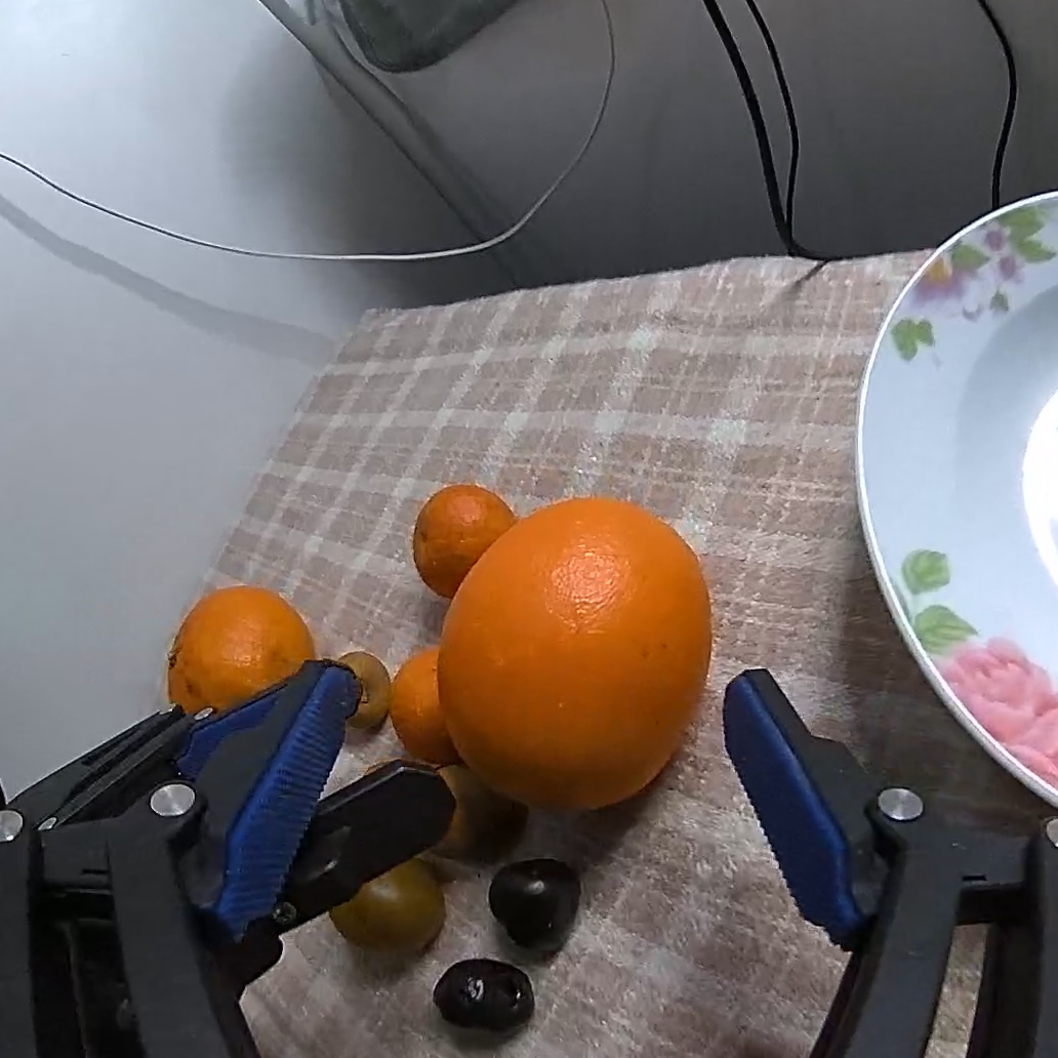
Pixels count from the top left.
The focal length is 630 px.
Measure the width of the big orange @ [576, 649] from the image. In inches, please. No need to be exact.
2
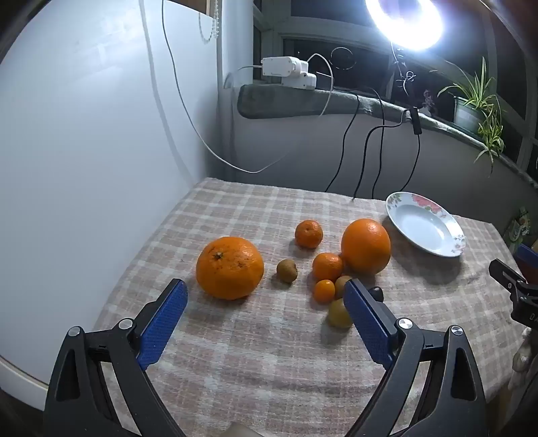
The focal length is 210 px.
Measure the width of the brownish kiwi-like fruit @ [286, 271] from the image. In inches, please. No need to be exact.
1
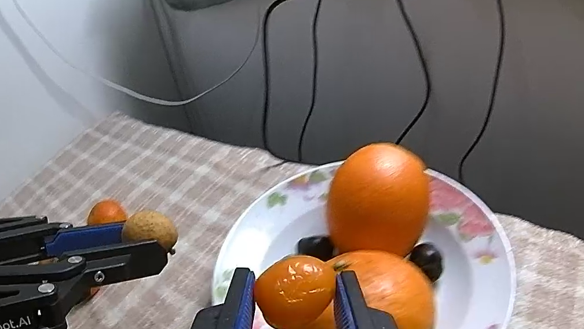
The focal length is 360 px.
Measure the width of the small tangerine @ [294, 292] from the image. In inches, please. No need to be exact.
1
